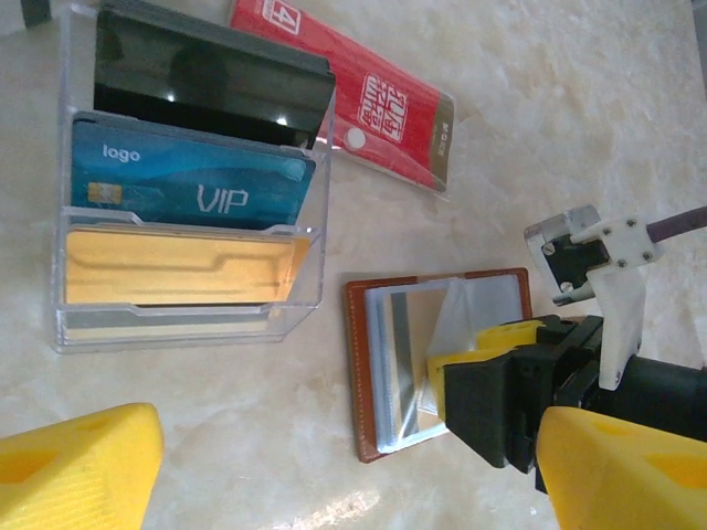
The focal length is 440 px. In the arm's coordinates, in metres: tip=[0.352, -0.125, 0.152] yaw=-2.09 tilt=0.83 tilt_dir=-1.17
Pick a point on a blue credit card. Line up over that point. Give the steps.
Blue credit card: pixel (188, 188)
Where the gripper would land: (190, 379)
Error right in the picture ≈ -0.017 m
Error up in the picture ≈ 0.078 m
Picture right, in the arm's axes = (cos(yaw), sin(yaw)) = (cos(-2.09), sin(-2.09)) = (-0.496, -0.868)
Picture up, in the arm's axes = (-sin(yaw), cos(yaw)) = (0.868, -0.496)
Move = error right × picture right + error up × picture up = -0.017 × (-0.496, -0.868) + 0.078 × (0.868, -0.496) = (0.076, -0.024) m
Target = tip + move = (0.352, -0.125) + (0.076, -0.024) = (0.428, -0.149) m
Distance to move = √(0.076² + (-0.024)²) = 0.080 m
Lined up before the move (within 0.02 m)? 0.080 ≥ 0.02, so no
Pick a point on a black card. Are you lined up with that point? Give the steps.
Black card: pixel (210, 72)
Where the gripper would land: (190, 379)
Error right in the picture ≈ -0.016 m (measured parallel to the ground, though from here the point appears right of the landing spot)
Error up in the picture ≈ 0.117 m
Picture right, in the arm's axes = (cos(yaw), sin(yaw)) = (cos(-2.09), sin(-2.09)) = (-0.496, -0.868)
Picture up, in the arm's axes = (-sin(yaw), cos(yaw)) = (0.868, -0.496)
Move = error right × picture right + error up × picture up = -0.016 × (-0.496, -0.868) + 0.117 × (0.868, -0.496) = (0.109, -0.044) m
Target = tip + move = (0.352, -0.125) + (0.109, -0.044) = (0.461, -0.169) m
Distance to move = √(0.109² + (-0.044)²) = 0.118 m
Lined up (within 0.02 m)? 0.118 ≥ 0.02, so no
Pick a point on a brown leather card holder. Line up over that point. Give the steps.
Brown leather card holder: pixel (359, 375)
Where the gripper would land: (190, 379)
Error right in the picture ≈ 0.090 m
Error up in the picture ≈ 0.000 m
Picture right, in the arm's axes = (cos(yaw), sin(yaw)) = (cos(-2.09), sin(-2.09)) = (-0.496, -0.868)
Picture up, in the arm's axes = (-sin(yaw), cos(yaw)) = (0.868, -0.496)
Move = error right × picture right + error up × picture up = 0.090 × (-0.496, -0.868) + 0.000 × (0.868, -0.496) = (-0.045, -0.078) m
Target = tip + move = (0.352, -0.125) + (-0.045, -0.078) = (0.307, -0.203) m
Distance to move = √((-0.045)² + (-0.078)²) = 0.090 m
Lined up before the move (within 0.02 m)? 0.090 ≥ 0.02, so no
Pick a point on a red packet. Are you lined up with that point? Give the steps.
Red packet: pixel (376, 94)
Where the gripper would land: (190, 379)
Error right in the picture ≈ 0.099 m
Error up in the picture ≈ 0.173 m
Picture right, in the arm's axes = (cos(yaw), sin(yaw)) = (cos(-2.09), sin(-2.09)) = (-0.496, -0.868)
Picture up, in the arm's axes = (-sin(yaw), cos(yaw)) = (0.868, -0.496)
Move = error right × picture right + error up × picture up = 0.099 × (-0.496, -0.868) + 0.173 × (0.868, -0.496) = (0.101, -0.172) m
Target = tip + move = (0.352, -0.125) + (0.101, -0.172) = (0.453, -0.297) m
Distance to move = √(0.101² + (-0.172)²) = 0.199 m
Lined up (within 0.02 m)? 0.199 ≥ 0.02, so no
